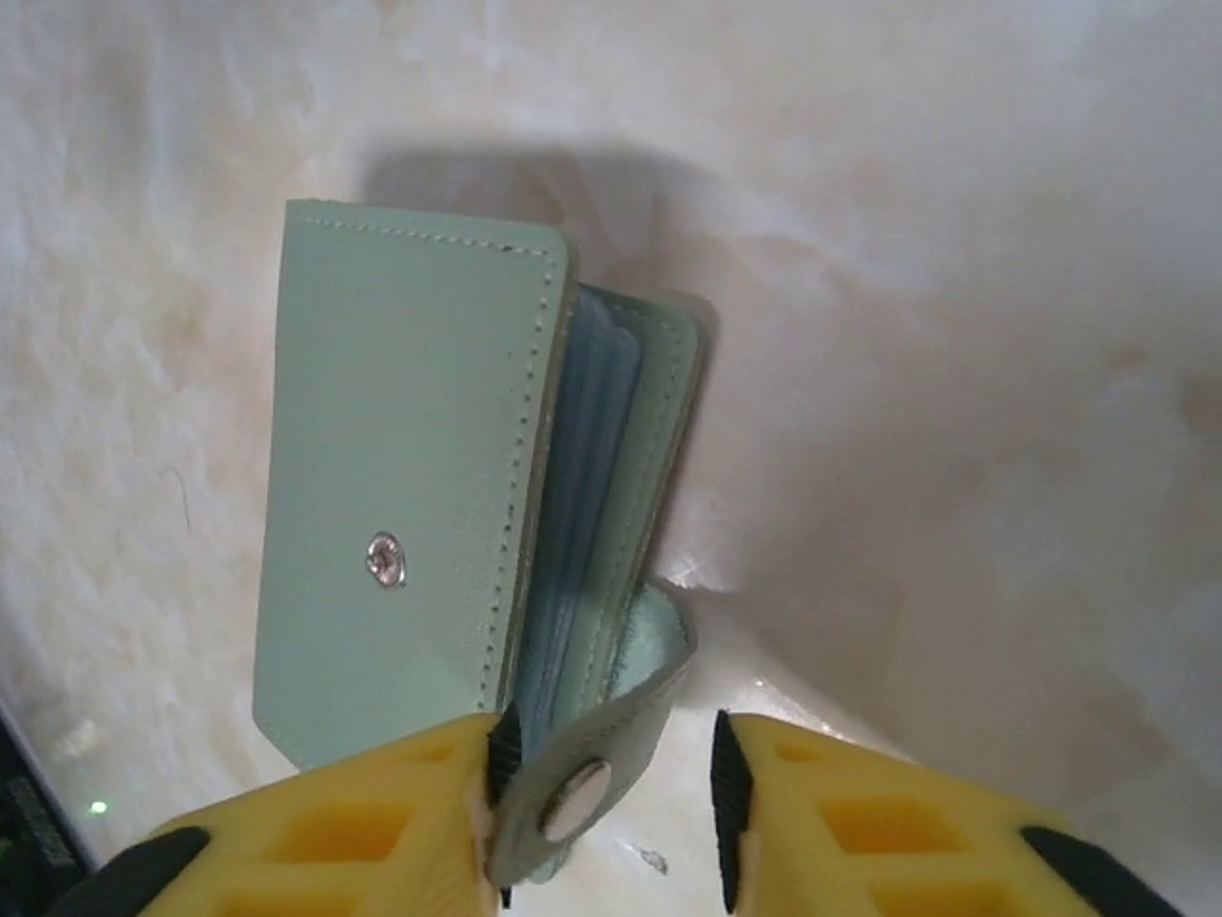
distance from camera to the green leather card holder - 10.3 cm
